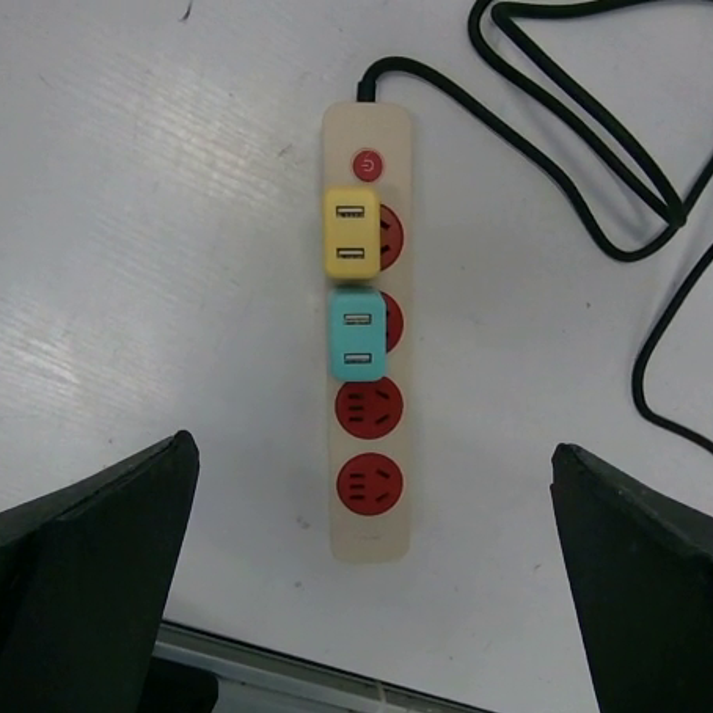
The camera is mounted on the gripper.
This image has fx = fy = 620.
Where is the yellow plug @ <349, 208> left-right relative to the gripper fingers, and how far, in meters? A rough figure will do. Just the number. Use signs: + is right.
-0.02
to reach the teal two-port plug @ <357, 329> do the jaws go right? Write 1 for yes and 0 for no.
0
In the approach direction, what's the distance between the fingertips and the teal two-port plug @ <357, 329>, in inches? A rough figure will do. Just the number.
4
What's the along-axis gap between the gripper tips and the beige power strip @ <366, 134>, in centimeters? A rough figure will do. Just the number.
21
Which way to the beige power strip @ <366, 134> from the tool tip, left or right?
left
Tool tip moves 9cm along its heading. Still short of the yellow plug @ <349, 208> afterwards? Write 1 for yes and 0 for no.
1
